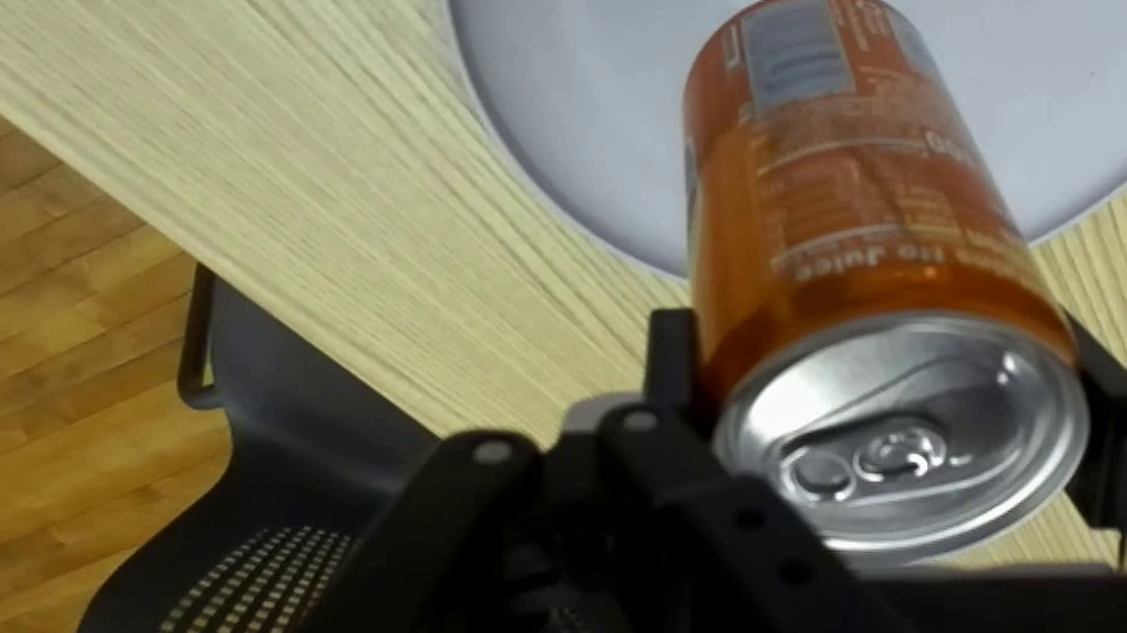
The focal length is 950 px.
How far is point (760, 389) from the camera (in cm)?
12.3
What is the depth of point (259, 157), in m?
0.322
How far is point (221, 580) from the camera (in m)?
0.721
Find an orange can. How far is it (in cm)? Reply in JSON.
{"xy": [885, 334], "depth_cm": 11.8}
